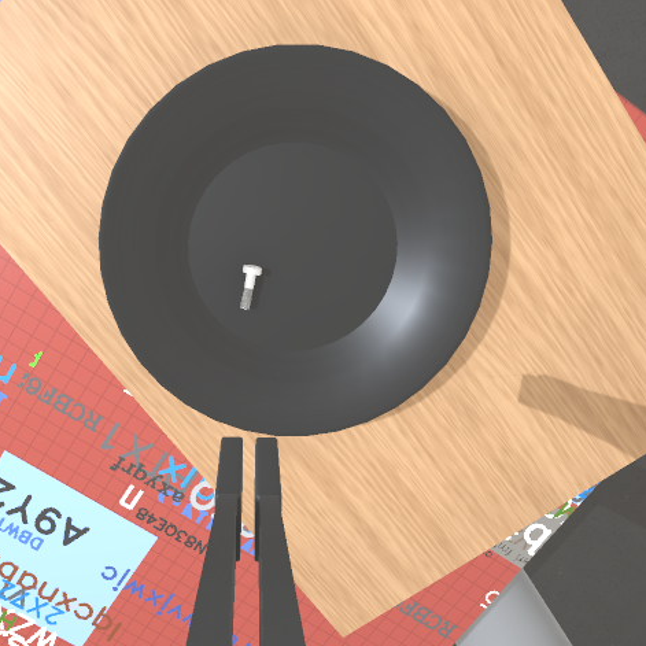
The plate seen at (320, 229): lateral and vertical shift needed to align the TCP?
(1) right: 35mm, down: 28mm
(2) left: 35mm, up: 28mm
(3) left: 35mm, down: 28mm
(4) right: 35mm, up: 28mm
(4) right: 35mm, up: 28mm
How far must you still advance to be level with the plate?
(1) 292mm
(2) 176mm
(2) 176mm
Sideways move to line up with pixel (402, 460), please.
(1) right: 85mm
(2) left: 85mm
(1) right: 85mm
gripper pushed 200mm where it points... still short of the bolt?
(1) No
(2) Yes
(1) No
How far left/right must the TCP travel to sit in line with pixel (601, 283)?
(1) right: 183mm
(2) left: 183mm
(1) right: 183mm
